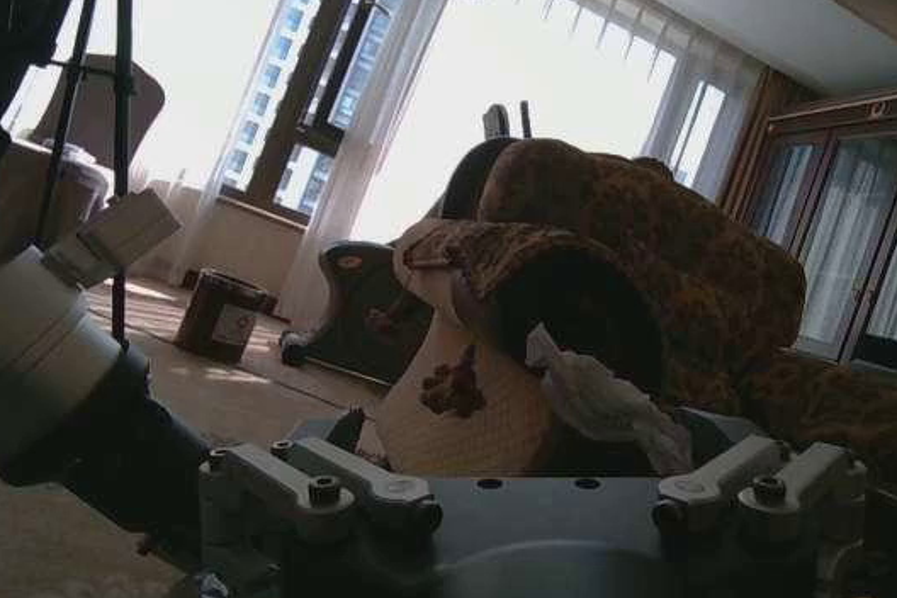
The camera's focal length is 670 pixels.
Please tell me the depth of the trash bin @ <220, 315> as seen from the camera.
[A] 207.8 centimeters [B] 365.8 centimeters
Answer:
A
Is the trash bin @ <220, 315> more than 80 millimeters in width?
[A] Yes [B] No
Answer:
A
